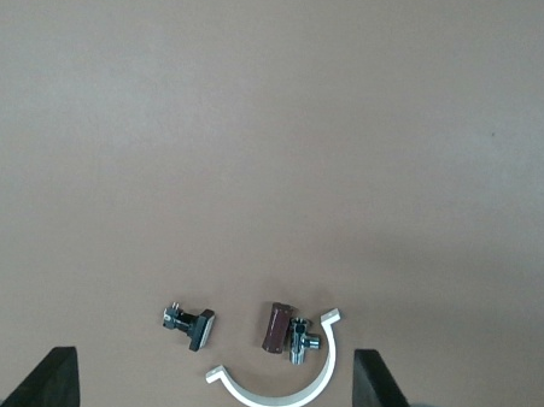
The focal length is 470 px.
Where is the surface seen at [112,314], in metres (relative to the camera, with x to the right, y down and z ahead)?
(-0.220, 0.154, 0.634)

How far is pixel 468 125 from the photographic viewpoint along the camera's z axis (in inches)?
24.17

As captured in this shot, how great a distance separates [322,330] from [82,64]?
48.0 centimetres

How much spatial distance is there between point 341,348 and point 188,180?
30.7 centimetres

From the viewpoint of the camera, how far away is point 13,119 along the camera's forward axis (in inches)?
23.98

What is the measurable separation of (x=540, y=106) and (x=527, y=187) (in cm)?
10.4

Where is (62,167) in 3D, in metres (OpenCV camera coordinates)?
(-0.284, -0.048, 0.615)

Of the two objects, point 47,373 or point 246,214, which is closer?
point 47,373

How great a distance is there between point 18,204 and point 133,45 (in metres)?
0.27

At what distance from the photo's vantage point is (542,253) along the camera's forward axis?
2.065 feet

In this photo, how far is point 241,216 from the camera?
0.62 m

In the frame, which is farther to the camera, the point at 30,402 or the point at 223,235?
the point at 223,235

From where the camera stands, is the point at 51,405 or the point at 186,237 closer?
the point at 51,405

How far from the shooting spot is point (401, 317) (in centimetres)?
63.6

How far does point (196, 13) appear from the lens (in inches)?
23.55

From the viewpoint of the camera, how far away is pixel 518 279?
0.63 m

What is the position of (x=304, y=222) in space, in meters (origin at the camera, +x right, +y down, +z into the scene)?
(0.042, 0.025, 0.624)

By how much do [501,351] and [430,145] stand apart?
293 millimetres

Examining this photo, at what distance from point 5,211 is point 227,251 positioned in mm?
311

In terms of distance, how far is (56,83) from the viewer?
605 millimetres

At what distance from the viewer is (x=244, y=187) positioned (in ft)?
2.03
